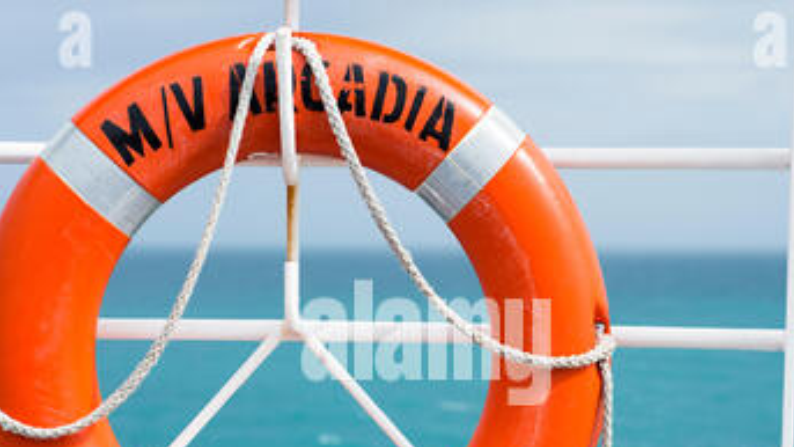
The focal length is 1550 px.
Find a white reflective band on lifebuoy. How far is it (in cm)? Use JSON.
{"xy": [98, 179], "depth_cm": 185.1}
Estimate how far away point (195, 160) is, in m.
1.878
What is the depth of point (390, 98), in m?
1.855
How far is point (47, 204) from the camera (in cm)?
185.2
